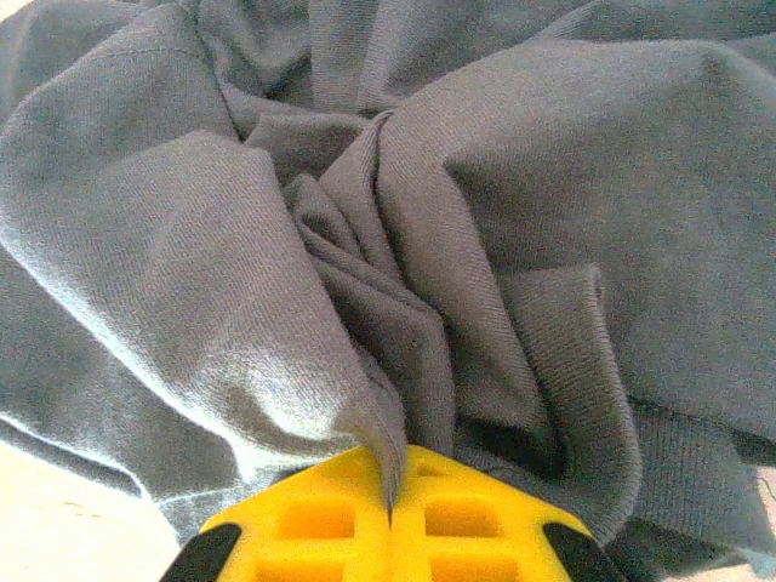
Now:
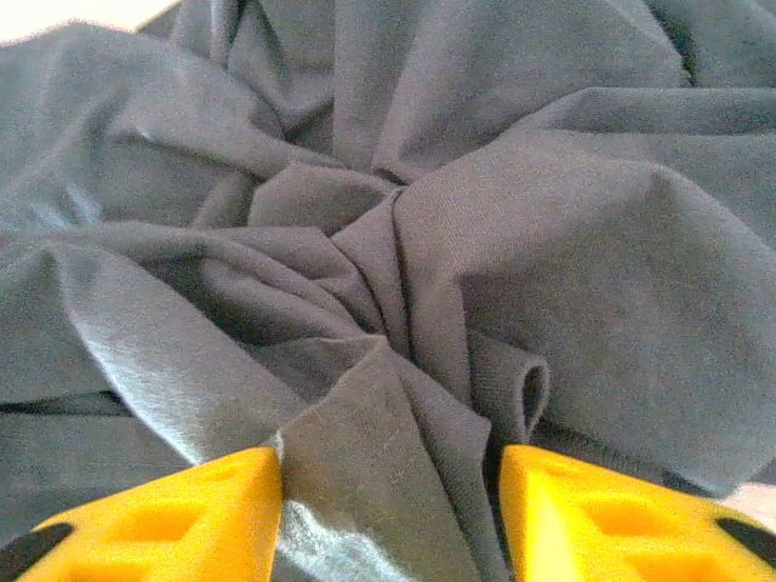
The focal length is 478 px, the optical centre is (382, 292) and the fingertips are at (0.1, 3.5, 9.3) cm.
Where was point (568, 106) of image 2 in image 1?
[579, 19]
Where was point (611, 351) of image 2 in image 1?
[661, 288]
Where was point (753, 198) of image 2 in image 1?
out of view
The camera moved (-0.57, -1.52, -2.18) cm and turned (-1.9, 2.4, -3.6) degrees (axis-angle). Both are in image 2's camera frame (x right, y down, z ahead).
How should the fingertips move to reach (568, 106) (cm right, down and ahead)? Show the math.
Same point in image 1: (579, 19)
Lens distortion: small
Corrected for the turn = (579, 19) rotated by (1.9, -2.4, 3.6) degrees = (577, 15)
Disparity in y = 15 − 106 = -91 px
Pixels from centre = 15 − 292 = -277 px
Depth = (focal length × move down − pixels from centre × move ahead) ÷ disparity = (478 × (-1.52) − (-277) × (-2.18)) ÷ (-91) = (-726.56 − 603.86) ÷ (-91) = -1330.42 ÷ (-91) = 14.6 cm
Right of the camera = (x − centre x) × depth ÷ focal length = (568 − 382) × 14.6 ÷ 478 = 5.7 cm
Down from the camera = (y − centre y) × depth ÷ focal length = (106 − 292) × 14.6 ÷ 478 = -5.7 cm
Offset = (right, down, depth) − fingertips = (5.7, -5.7, 14.6) − (0.1, 3.5, 9.3) = (5.6, -9.2, 5.3) cm
Between the fingers? no
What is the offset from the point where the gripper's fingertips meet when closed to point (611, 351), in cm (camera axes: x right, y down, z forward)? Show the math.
Same point in image 1: (661, 288)
Lens distortion: small
Corrected for the turn = (661, 288) rotated by (1.9, -2.4, 3.6) degrees = (635, 289)
Disparity in y = 289 − 351 = -62 px
Pixels from centre = 289 − 292 = -3 px
Depth = (focal length × move down − pixels from centre × move ahead) ÷ disparity = (478 × (-1.52) − (-3) × (-2.18)) ÷ (-62) = (-726.56 − 6.54) ÷ (-62) = -733.1 ÷ (-62) = 11.8 cm
Right of the camera = (x − centre x) × depth ÷ focal length = (611 − 382) × 11.8 ÷ 478 = 5.7 cm
Down from the camera = (y − centre y) × depth ÷ focal length = (351 − 292) × 11.8 ÷ 478 = 1.5 cm
Offset = (right, down, depth) − fingertips = (5.7, 1.5, 11.8) − (0.1, 3.5, 9.3) = (5.6, -2.0, 2.5) cm
Between the fingers? no
